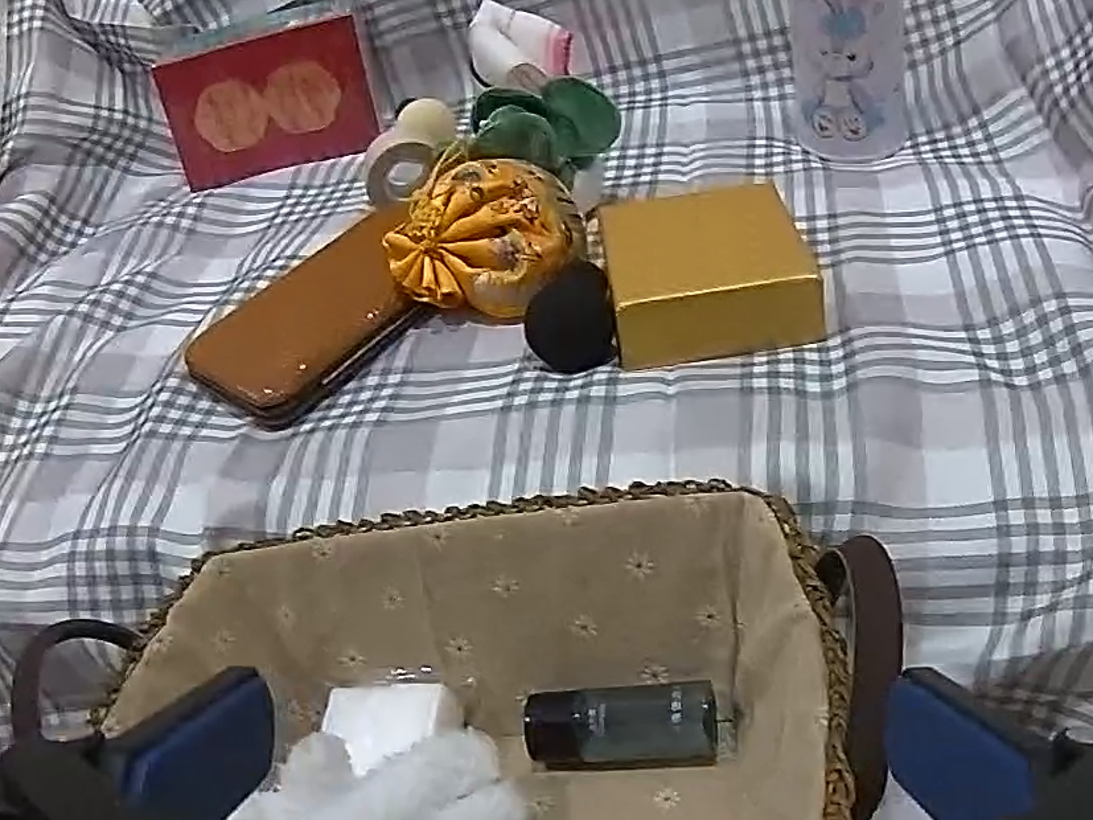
Input: To slide the white fluffy cloth at x=377, y=818 toward the centre of the photo, which side of it should you push on, right or left?
Options: left | right
Output: left
Input: Suppose the image were accidentally flipped left-to-right. On which side of centre would the white fluffy cloth at x=377, y=818 then be, right or left?
Options: left | right
Output: right
